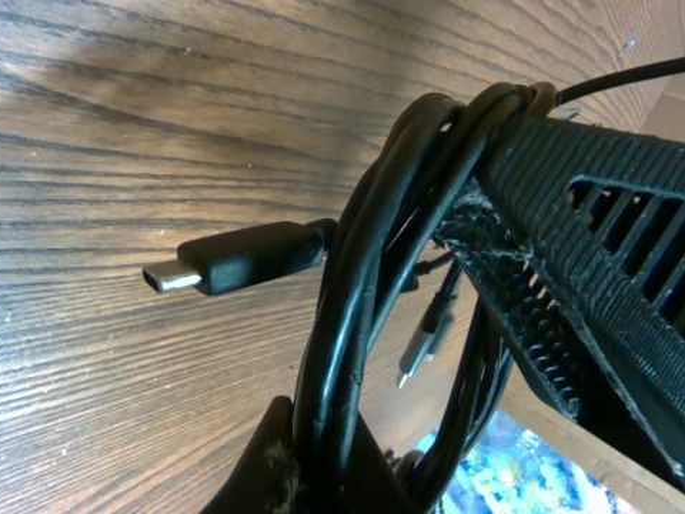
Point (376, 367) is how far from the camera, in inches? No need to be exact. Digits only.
15
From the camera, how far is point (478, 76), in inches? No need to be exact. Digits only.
10
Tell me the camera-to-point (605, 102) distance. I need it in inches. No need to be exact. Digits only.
19
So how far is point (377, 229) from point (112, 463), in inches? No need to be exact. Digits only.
7
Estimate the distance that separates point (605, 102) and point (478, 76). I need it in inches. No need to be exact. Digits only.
12
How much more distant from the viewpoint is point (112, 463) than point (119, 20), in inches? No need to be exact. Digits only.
3
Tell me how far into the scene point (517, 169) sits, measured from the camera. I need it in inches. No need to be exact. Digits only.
3
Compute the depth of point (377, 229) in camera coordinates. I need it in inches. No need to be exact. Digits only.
3
